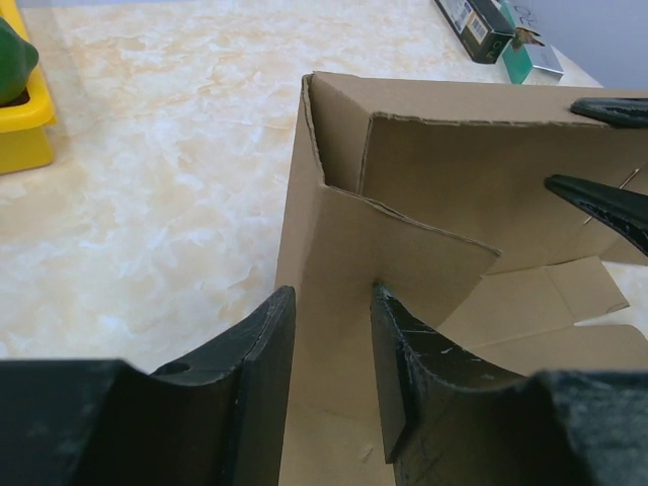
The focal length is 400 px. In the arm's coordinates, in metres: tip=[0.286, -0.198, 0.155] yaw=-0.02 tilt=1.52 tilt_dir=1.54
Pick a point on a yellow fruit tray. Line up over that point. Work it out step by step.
Yellow fruit tray: pixel (25, 149)
Where the gripper would land: (331, 294)
Error right in the image ~ -0.214 m
Error up in the image ~ 0.157 m
Image right, in the arm's axes = (cos(yaw), sin(yaw)) = (cos(-0.02), sin(-0.02)) = (1.000, -0.020)
Image up, in the arm's axes = (-sin(yaw), cos(yaw)) = (0.020, 1.000)
Move = error right * image right + error up * image up = -0.214 * (1.000, -0.020) + 0.157 * (0.020, 1.000) = (-0.211, 0.161) m
New position = tip + move = (0.286, -0.198) + (-0.211, 0.161) = (0.075, -0.037) m
Length of the move = sqrt((-0.211)**2 + 0.161**2) = 0.265 m
Lined up before moving (within 0.02 m)? 0.265 >= 0.02, so no
